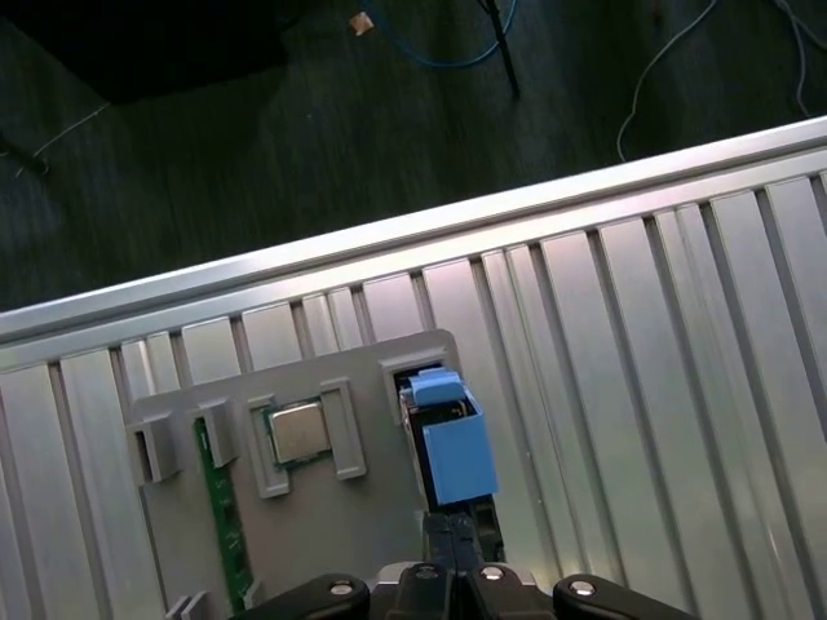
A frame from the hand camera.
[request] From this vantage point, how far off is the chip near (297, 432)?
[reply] That's 305 mm.
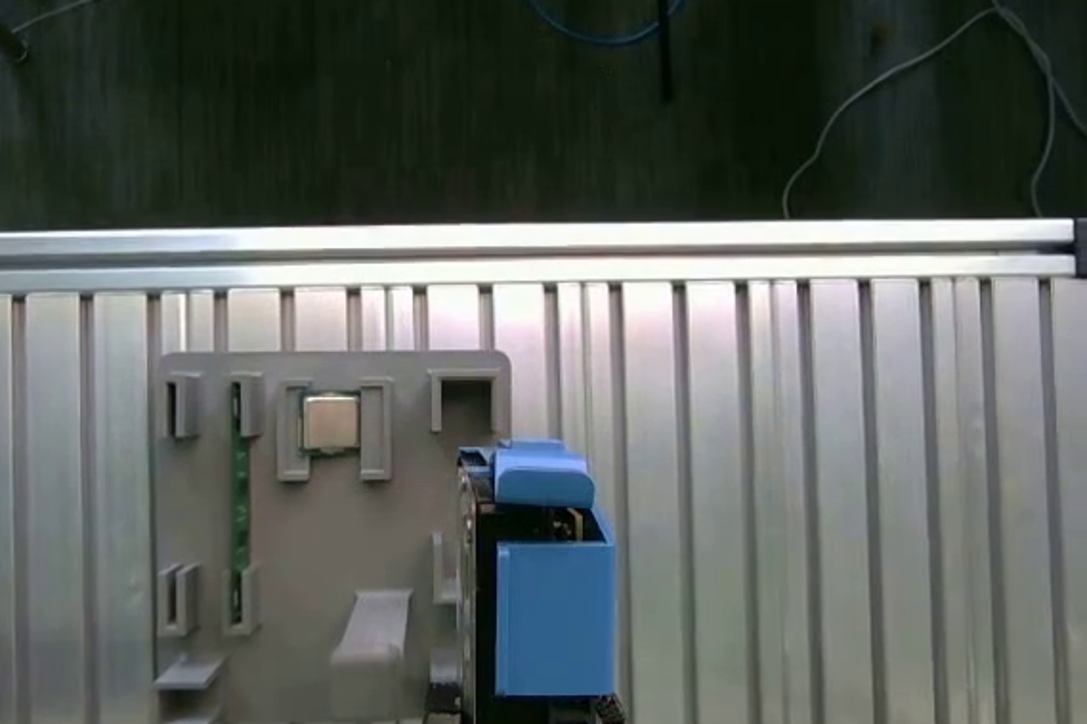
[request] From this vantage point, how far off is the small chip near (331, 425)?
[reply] That's 433 mm.
